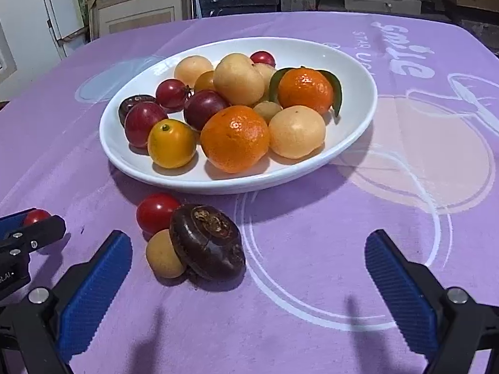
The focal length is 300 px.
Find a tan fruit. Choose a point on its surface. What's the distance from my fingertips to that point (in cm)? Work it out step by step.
Where the fingertips would meet: pixel (250, 233), depth: about 12.9 cm
Tan fruit: pixel (237, 79), depth: about 22.9 cm
Ahead = object depth - fingertip depth = 22.9 - 12.9 = 10.0 cm
Right of the fingertips: about -0.9 cm
Down from the fingertips: about -9.4 cm
Total distance = sqrt(ahead^2 + right^2 + down^2) = sqrt(10.0^2 + (-0.9)^2 + (-9.4)^2) = 13.8 cm
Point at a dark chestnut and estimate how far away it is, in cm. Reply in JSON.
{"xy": [205, 238], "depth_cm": 14.7}
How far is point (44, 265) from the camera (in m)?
0.17
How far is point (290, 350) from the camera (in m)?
0.12
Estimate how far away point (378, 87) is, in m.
0.31
